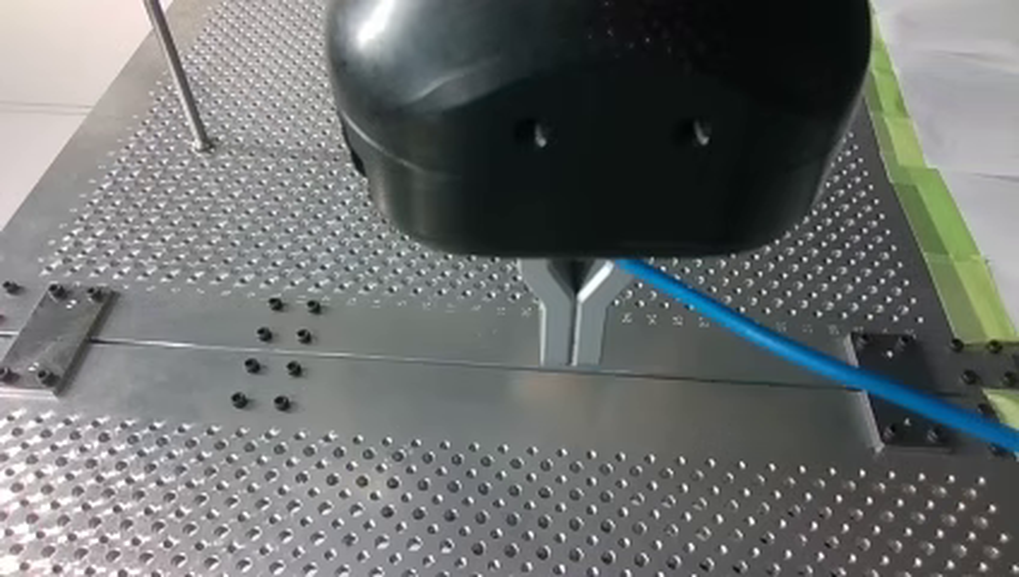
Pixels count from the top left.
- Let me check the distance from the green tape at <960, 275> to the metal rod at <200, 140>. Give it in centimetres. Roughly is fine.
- 69 cm
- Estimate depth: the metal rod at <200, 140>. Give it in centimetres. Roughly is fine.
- 69 cm
